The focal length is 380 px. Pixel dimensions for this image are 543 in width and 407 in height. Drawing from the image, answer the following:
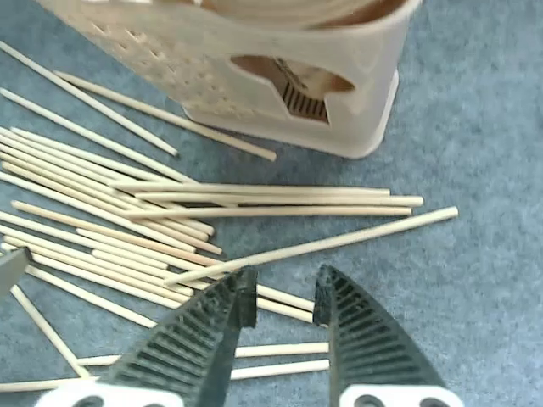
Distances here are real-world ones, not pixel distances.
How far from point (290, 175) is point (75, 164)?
0.535 feet

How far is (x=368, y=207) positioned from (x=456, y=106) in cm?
8.4

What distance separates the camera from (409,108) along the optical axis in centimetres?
24.8

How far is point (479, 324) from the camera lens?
0.739 feet

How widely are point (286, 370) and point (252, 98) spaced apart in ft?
0.544

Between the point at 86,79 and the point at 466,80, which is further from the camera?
the point at 86,79

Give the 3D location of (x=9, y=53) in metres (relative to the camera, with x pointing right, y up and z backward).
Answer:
(-0.228, 0.126, -0.319)

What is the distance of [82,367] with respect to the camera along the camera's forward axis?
0.270 meters

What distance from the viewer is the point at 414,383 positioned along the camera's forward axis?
0.080m

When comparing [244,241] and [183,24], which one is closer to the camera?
[183,24]

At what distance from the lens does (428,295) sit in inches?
9.15

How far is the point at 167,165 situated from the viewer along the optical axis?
276 mm

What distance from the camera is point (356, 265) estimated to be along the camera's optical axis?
0.242 meters

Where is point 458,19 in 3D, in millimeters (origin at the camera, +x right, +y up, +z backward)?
(115, 120, -250)

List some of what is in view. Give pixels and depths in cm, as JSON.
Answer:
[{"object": "basket", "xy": [339, 102], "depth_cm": 15.8}, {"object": "slanted chopstick", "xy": [339, 242], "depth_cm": 24.1}]

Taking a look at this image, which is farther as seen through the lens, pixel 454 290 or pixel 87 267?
pixel 87 267

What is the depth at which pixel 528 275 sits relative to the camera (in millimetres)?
223

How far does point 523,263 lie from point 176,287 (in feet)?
0.707
